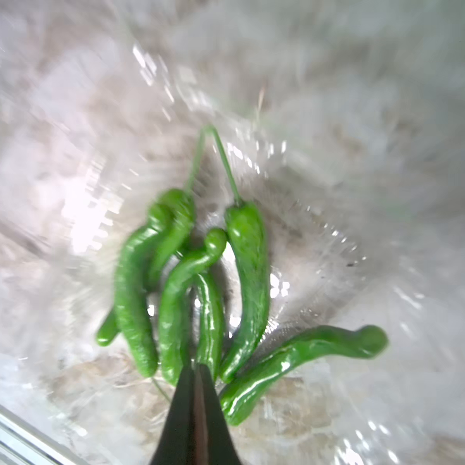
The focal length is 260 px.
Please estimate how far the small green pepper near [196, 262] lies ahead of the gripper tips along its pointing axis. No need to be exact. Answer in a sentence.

Looking down the gripper's axis, the fingertips are behind the small green pepper near [196, 262] by 0.04 metres.

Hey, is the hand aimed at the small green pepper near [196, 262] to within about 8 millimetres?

no

